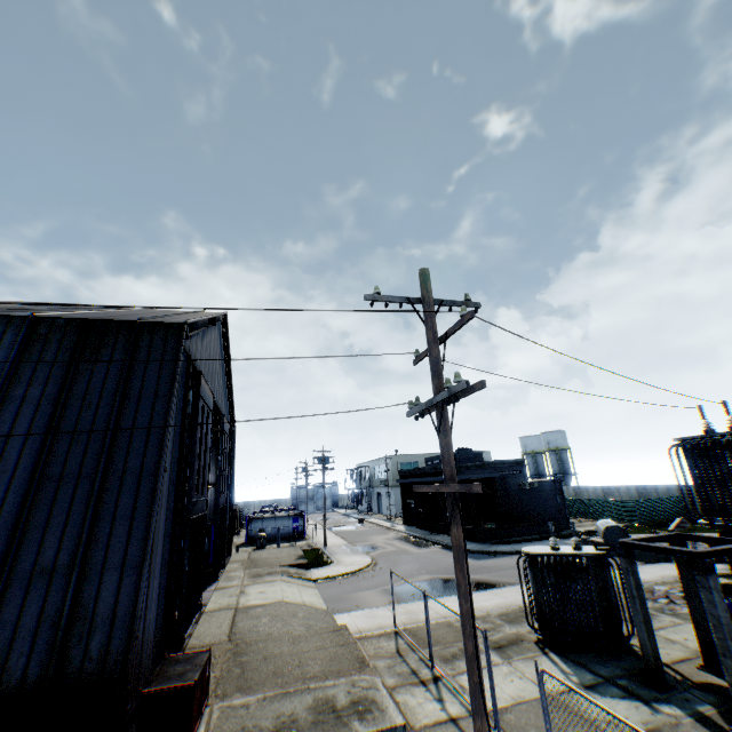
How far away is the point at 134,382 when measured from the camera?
11.1 metres

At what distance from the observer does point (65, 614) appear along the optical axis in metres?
8.01

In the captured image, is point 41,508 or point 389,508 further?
point 389,508

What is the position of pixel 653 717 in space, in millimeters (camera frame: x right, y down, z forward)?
(6920, 8461, 8805)

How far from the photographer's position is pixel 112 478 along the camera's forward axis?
31.7ft

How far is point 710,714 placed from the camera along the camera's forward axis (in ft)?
28.8

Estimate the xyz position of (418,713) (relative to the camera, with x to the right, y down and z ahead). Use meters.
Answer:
(1.36, 9.07, 9.56)

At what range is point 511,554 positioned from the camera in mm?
28500

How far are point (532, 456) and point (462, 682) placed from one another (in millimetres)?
66826

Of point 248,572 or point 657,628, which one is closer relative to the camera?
point 657,628

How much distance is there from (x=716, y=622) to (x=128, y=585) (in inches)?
548

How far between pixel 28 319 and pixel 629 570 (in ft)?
64.2

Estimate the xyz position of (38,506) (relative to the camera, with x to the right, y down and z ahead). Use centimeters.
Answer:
(-804, 344, 898)

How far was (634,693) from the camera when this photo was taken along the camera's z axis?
9773 millimetres

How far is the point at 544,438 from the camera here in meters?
66.2

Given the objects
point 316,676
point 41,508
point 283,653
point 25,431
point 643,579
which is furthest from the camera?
point 643,579

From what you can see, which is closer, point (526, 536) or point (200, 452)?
point (200, 452)

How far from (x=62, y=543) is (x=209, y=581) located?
17.3 metres

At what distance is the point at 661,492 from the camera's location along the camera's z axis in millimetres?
41188

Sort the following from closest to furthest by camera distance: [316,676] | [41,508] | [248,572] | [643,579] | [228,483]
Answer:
[41,508], [316,676], [643,579], [248,572], [228,483]

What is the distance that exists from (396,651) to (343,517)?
5940 centimetres

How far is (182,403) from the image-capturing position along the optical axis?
1381 centimetres

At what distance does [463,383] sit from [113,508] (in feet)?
31.0
